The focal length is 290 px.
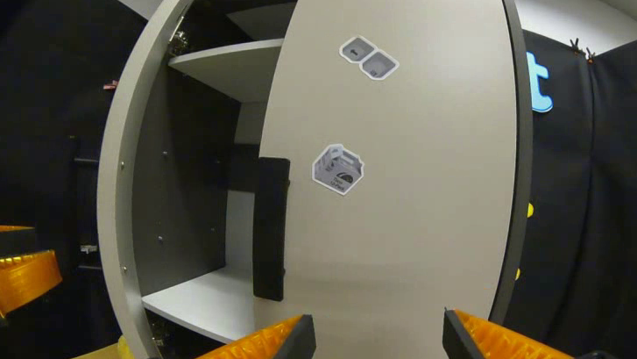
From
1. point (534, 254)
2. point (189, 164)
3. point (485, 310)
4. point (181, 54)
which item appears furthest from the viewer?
point (534, 254)

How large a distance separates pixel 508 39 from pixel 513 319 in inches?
39.97

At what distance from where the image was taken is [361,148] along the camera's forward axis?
0.806 ft

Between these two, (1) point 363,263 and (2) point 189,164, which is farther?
(2) point 189,164

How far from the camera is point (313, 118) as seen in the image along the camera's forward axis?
0.26 m

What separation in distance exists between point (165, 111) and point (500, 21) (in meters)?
0.50

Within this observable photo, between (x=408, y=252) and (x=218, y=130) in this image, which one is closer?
(x=408, y=252)

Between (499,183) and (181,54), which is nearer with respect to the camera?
(499,183)

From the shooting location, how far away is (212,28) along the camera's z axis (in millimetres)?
455

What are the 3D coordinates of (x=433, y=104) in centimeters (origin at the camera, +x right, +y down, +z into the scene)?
(10.1, -7.9, 23.0)

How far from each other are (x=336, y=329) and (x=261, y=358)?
0.17 metres

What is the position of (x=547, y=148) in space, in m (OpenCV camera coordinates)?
(0.763, -0.132, 0.710)

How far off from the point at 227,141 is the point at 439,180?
500mm

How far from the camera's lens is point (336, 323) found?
0.797 ft

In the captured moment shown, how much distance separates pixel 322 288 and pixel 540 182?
2.846 feet

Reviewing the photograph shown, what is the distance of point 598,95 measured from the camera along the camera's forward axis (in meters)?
0.63

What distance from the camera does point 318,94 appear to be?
26.0 centimetres

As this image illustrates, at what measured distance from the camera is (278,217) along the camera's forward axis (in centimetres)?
22.8

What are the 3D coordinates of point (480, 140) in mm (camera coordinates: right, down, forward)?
(142, -41, 217)

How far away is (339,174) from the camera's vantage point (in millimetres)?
250

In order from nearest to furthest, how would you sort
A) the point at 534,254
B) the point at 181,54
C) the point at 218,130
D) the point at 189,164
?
1. the point at 181,54
2. the point at 189,164
3. the point at 218,130
4. the point at 534,254

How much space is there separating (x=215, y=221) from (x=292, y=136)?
1.335ft

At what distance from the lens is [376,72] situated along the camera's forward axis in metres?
0.25
